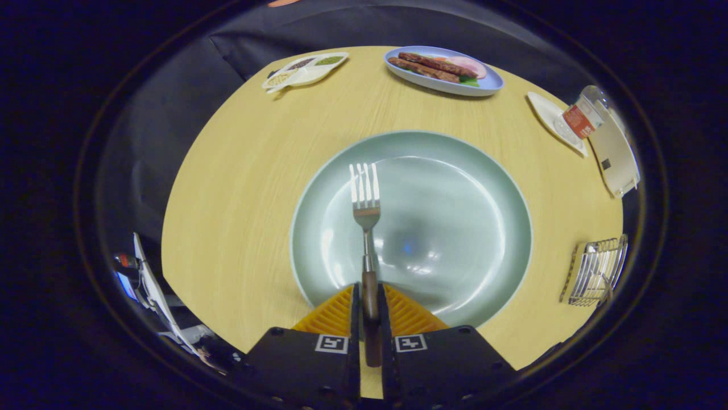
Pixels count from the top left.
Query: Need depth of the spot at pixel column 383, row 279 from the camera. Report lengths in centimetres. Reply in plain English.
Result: From where the picture was taken, the spot at pixel column 383, row 279 is about 14.1cm away.
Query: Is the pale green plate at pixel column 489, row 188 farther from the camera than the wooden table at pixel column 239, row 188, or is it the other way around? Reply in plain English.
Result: Checking the pale green plate at pixel column 489, row 188 against the wooden table at pixel column 239, row 188, the farther from the camera turns out to be the wooden table.
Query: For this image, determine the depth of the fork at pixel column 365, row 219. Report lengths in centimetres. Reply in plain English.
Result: The camera sees the fork at pixel column 365, row 219 at a depth of 15.4cm.
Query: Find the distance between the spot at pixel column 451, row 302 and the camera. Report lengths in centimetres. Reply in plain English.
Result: The spot at pixel column 451, row 302 is at a depth of 12.8cm.
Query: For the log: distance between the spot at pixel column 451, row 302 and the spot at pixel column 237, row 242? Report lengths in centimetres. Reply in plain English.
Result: As the crow flies, the spot at pixel column 451, row 302 to the spot at pixel column 237, row 242 is 23.4cm.
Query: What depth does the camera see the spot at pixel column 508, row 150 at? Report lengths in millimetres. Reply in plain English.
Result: The spot at pixel column 508, row 150 appears at a camera distance of 166mm.
